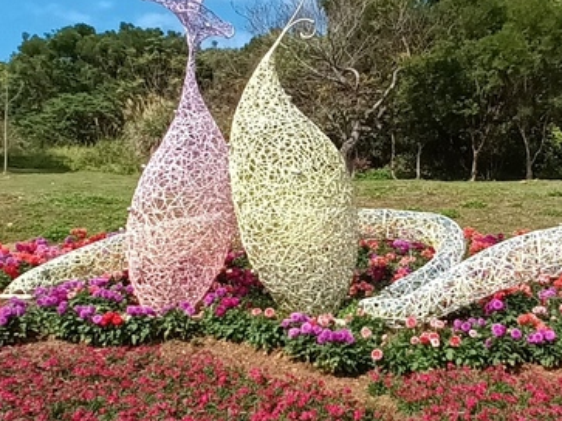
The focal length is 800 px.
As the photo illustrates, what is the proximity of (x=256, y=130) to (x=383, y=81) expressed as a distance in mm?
20029

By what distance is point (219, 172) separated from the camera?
640cm

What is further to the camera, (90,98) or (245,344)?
(90,98)

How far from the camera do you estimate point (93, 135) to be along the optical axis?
38933 mm

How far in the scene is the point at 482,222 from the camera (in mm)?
12040

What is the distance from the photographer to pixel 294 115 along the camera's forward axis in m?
6.01

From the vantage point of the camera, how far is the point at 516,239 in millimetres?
6097

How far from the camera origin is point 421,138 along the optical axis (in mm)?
26430

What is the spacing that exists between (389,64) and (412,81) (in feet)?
5.08

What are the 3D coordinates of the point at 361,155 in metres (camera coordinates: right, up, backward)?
(2.82, 1.88, -27.70)

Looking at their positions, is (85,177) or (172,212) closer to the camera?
(172,212)

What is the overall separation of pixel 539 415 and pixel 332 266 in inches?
81.6

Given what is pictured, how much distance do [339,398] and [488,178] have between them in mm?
22238

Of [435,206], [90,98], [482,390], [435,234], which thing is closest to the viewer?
[482,390]

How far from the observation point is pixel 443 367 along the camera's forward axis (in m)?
5.38

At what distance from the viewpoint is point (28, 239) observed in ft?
35.8

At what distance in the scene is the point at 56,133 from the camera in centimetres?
3885

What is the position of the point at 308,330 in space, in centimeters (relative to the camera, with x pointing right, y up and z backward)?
(21, -86, -573)

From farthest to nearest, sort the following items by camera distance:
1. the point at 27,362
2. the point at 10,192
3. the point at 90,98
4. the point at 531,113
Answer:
the point at 90,98 > the point at 531,113 > the point at 10,192 > the point at 27,362

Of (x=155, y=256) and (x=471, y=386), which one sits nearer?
(x=471, y=386)

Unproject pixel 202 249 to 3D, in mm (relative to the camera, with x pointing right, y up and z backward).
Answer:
(-612, -319, -6448)

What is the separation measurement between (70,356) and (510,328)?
3213 mm

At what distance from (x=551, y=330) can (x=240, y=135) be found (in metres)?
2.69
